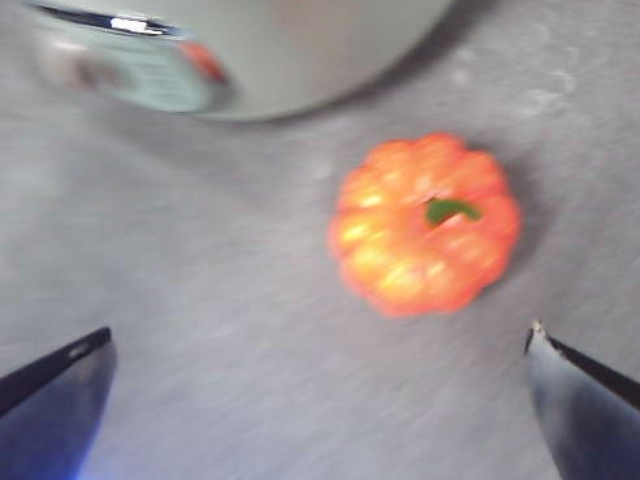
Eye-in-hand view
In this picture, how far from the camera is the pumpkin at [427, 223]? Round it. Approx. 24 cm
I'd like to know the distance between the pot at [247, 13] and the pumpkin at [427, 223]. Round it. Approx. 11 cm
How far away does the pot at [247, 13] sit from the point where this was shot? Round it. Approx. 22 cm
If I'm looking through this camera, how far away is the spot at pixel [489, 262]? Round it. Approx. 24 cm
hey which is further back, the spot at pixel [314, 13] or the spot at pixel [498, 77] The spot at pixel [498, 77]
